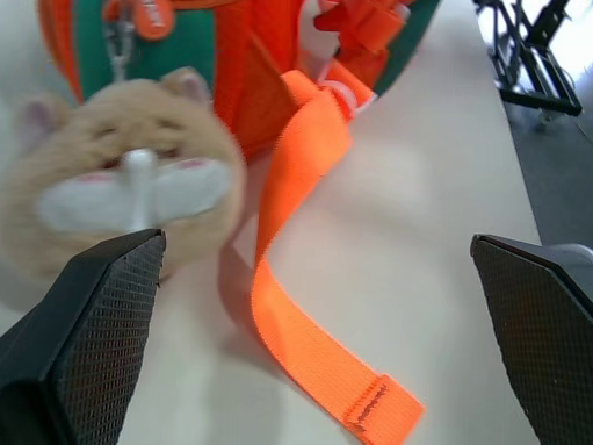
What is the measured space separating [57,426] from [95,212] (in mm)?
88

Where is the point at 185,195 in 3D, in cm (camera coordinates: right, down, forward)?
(-3.6, -0.9, 14.7)

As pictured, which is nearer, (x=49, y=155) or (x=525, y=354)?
(x=525, y=354)

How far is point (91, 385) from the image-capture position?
6.6 cm

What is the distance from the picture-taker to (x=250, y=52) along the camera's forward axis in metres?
0.193

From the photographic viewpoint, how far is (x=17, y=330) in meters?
0.062

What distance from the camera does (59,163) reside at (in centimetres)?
13.7

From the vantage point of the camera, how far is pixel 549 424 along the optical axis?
0.245ft

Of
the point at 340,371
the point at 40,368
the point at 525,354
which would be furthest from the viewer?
the point at 340,371

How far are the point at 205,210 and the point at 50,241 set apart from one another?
0.163 ft

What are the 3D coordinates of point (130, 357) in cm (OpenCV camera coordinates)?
(-3.0, 2.4, 8.1)

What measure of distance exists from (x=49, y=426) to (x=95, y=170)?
0.095m

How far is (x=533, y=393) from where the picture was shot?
7.9 centimetres

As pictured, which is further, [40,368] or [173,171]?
[173,171]

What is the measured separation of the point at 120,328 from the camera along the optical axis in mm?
76

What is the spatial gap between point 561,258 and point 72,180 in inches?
5.04

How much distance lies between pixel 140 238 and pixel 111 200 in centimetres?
5.2

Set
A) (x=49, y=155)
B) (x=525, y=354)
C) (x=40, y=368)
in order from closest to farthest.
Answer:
(x=40, y=368)
(x=525, y=354)
(x=49, y=155)

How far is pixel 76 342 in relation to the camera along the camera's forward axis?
2.42 inches

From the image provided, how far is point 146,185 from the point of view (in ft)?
0.456

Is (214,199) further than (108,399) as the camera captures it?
Yes

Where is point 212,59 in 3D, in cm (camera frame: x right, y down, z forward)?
(-3.4, -6.6, 18.5)
